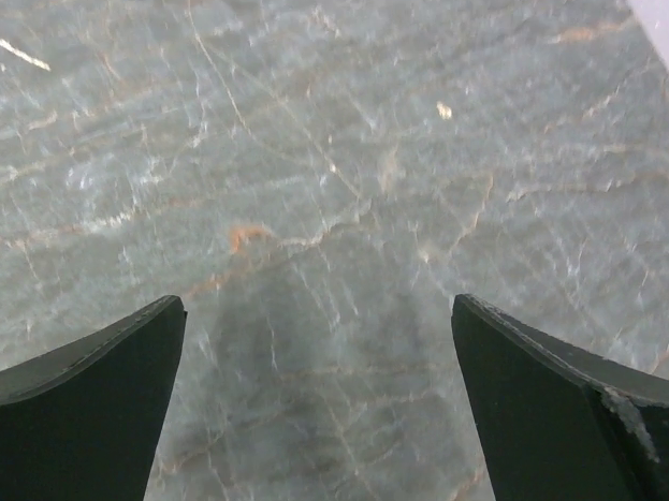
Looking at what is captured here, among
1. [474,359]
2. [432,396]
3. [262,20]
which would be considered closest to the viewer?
[474,359]

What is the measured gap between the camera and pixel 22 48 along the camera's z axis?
22.5cm

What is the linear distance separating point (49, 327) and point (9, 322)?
1.5cm

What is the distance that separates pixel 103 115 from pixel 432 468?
210 mm

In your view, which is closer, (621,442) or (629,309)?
(621,442)

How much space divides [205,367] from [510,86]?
0.216 m

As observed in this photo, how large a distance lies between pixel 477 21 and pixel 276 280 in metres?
0.202

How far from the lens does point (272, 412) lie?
173 millimetres

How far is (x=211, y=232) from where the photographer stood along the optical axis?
199 millimetres

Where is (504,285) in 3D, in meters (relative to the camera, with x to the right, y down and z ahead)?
(0.075, 0.016, 0.208)

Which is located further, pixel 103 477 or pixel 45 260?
pixel 45 260

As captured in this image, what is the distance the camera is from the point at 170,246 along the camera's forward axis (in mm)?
194

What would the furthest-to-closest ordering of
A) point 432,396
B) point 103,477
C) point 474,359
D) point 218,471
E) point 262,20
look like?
1. point 262,20
2. point 432,396
3. point 218,471
4. point 474,359
5. point 103,477

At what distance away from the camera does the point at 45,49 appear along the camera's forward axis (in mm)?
227

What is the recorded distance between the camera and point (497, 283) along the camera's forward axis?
0.208 m

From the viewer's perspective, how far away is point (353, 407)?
17.8 centimetres

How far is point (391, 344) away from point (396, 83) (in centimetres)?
14.1

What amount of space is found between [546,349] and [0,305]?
0.624 feet

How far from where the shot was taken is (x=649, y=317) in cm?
21.1

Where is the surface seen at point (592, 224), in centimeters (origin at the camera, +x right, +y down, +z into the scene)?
(12.5, -1.2, 22.8)

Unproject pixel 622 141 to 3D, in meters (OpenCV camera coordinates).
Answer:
(0.155, -0.059, 0.253)

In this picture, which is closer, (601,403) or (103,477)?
(601,403)

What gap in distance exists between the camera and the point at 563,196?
0.232 metres
